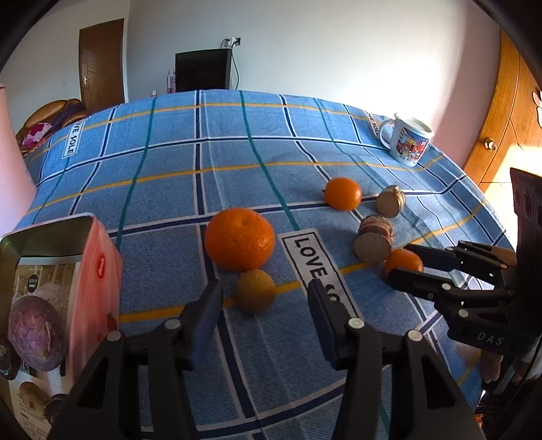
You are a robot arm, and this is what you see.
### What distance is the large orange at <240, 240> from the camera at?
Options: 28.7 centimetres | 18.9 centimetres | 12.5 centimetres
12.5 centimetres

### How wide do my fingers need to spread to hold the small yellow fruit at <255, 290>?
2.6 centimetres.

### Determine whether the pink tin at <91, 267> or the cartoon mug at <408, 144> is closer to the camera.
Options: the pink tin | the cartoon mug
the pink tin

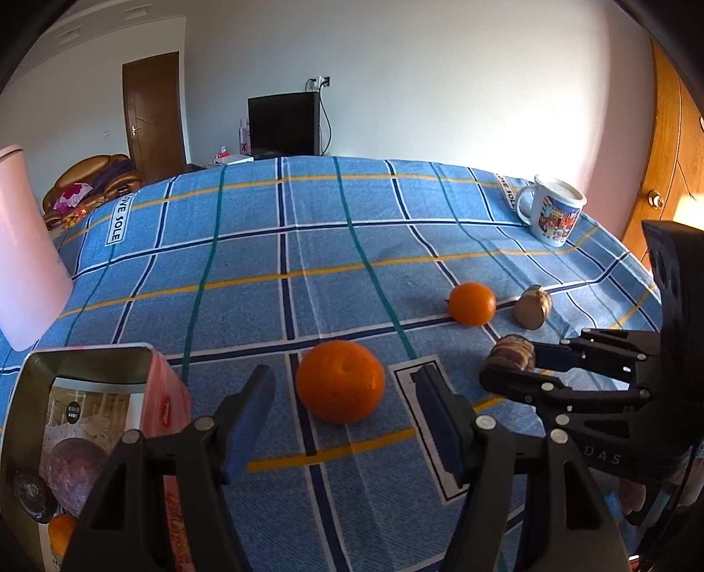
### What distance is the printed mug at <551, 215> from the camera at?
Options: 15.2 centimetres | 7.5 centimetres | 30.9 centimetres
30.9 centimetres

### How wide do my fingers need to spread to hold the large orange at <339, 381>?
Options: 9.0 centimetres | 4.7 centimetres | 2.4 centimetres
4.7 centimetres

